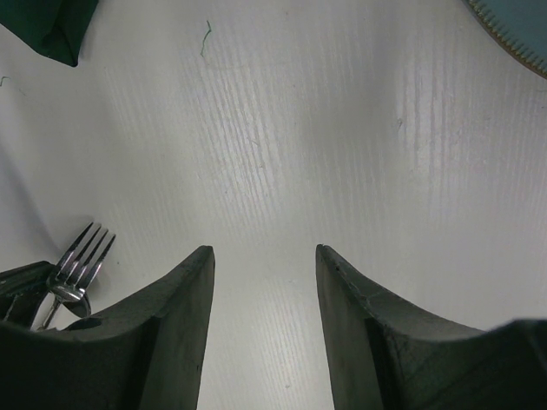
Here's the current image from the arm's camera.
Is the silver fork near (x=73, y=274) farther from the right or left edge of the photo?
right

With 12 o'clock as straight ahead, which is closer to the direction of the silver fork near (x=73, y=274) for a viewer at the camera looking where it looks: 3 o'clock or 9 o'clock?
9 o'clock

